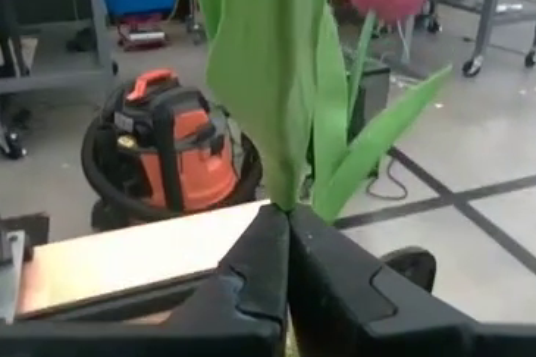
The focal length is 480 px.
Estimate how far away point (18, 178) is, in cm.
221.5
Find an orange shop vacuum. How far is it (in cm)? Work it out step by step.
Location: (168, 165)
Endpoints: (81, 160), (231, 130)
Size in pixels = √((231 - 81)² + (160 - 130)²) = 153 px
Actual size ≈ 51.0 cm
Depth = focal length · actual size / size in pixels = 480 · 51.0 / 153 = 160.0 cm
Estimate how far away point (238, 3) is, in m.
0.089
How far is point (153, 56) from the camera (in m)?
3.777
